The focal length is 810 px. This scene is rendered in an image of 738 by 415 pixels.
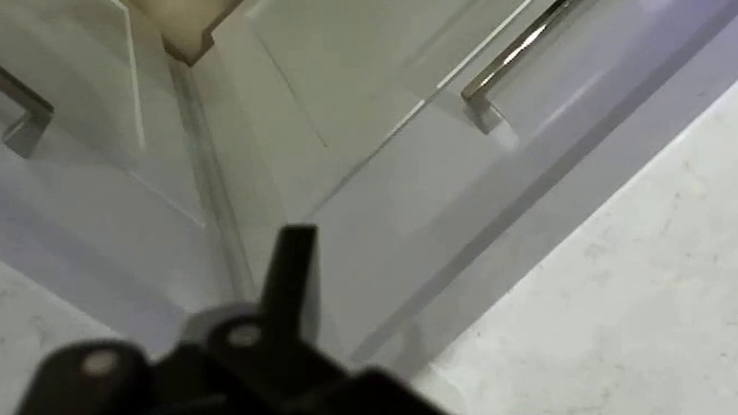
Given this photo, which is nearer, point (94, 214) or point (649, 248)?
point (649, 248)

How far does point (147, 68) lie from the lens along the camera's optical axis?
0.90m

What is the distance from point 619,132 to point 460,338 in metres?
0.14

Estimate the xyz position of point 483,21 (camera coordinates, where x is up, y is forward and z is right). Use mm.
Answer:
(147, 626, 90)

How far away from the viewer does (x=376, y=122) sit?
0.65 meters

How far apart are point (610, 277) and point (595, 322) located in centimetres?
2.8

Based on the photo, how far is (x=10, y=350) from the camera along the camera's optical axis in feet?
1.10

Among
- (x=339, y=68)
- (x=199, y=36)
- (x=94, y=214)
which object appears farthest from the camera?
(x=199, y=36)

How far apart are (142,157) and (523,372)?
1.128ft

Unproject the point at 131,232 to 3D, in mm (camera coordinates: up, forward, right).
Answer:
(-15, 491, -144)

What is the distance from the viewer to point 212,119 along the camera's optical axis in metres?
0.95

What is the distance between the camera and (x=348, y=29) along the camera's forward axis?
82.6cm

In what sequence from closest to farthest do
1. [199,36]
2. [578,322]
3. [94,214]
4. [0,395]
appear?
[0,395]
[578,322]
[94,214]
[199,36]

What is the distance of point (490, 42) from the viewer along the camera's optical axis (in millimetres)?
605

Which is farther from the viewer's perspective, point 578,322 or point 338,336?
point 338,336

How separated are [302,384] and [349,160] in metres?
0.54

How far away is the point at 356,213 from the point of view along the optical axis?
1.900ft

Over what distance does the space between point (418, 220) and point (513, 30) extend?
0.569 ft

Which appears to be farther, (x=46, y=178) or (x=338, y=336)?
(x=338, y=336)

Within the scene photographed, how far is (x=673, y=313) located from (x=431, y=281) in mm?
135

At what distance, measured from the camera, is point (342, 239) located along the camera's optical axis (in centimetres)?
57.1

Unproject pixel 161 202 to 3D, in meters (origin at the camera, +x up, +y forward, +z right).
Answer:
(0.004, 0.578, -0.148)

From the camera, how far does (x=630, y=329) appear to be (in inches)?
17.44
